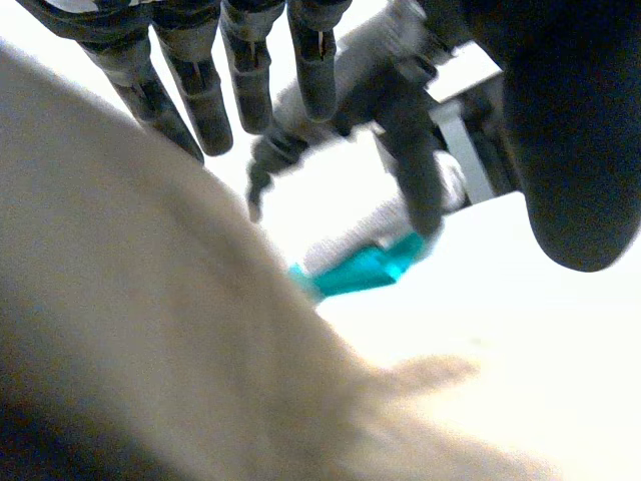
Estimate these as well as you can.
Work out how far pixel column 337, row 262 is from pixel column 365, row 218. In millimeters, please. roughly 67 millimeters
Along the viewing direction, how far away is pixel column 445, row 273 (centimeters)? roughly 44.3 centimeters
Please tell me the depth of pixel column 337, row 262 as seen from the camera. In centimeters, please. roughly 49.8 centimeters
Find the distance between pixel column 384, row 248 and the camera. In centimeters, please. roughly 47.8 centimeters
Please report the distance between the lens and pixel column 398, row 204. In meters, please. roughly 0.460 meters
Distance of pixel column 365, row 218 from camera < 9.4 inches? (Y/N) N
